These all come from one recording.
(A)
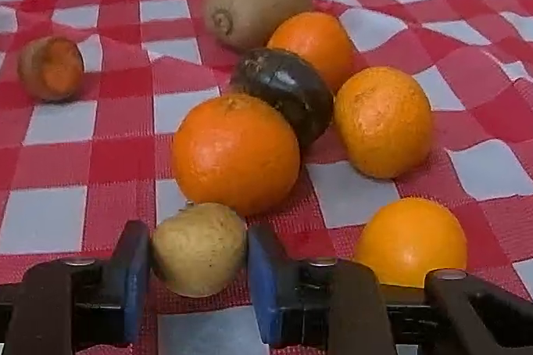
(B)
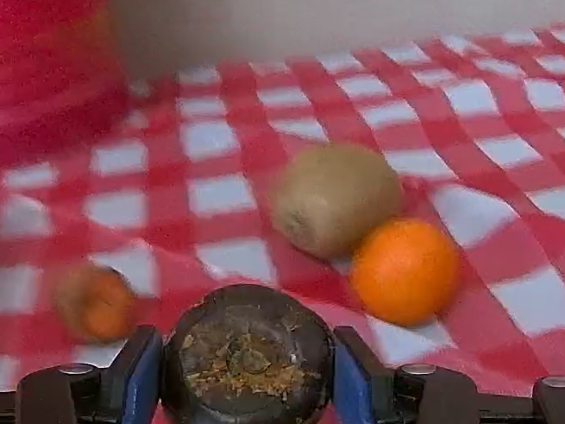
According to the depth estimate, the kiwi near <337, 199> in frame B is 25 cm from the camera.
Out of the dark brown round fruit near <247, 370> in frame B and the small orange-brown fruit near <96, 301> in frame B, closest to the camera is the dark brown round fruit.
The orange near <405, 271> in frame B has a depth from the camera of 22 cm.
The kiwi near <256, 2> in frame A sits 28 cm from the camera.
